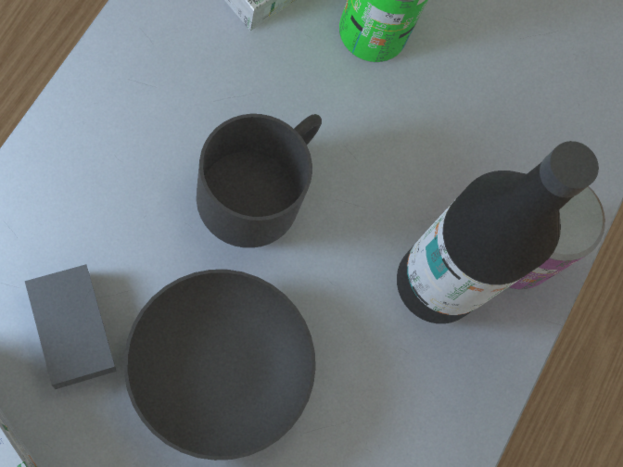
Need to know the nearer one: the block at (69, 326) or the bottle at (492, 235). bottle
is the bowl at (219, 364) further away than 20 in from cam Yes
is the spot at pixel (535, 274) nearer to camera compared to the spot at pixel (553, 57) Yes
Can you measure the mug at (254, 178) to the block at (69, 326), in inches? 8
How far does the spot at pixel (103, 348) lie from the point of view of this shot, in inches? 31
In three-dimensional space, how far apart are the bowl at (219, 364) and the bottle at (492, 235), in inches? 11
